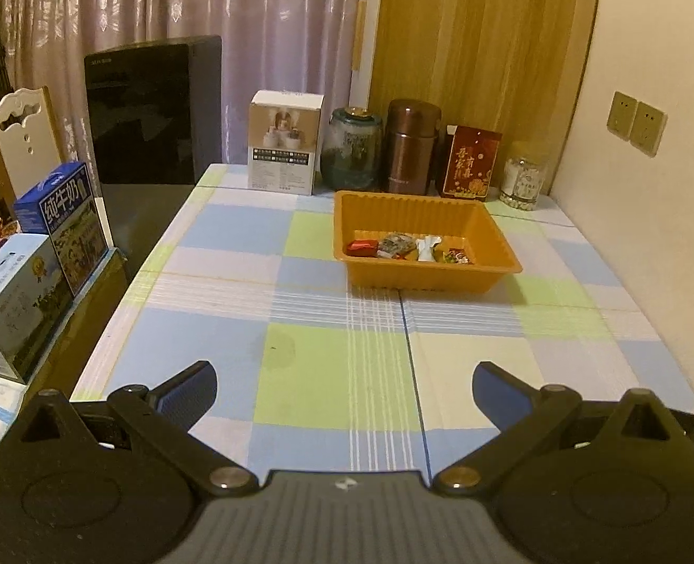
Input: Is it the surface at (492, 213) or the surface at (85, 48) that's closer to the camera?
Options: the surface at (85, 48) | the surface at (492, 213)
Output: the surface at (492, 213)
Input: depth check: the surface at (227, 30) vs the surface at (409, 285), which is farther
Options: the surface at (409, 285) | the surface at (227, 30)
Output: the surface at (227, 30)
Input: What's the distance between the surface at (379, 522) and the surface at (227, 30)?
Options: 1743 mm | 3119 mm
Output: 1743 mm
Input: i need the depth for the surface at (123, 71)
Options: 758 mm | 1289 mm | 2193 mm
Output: 758 mm
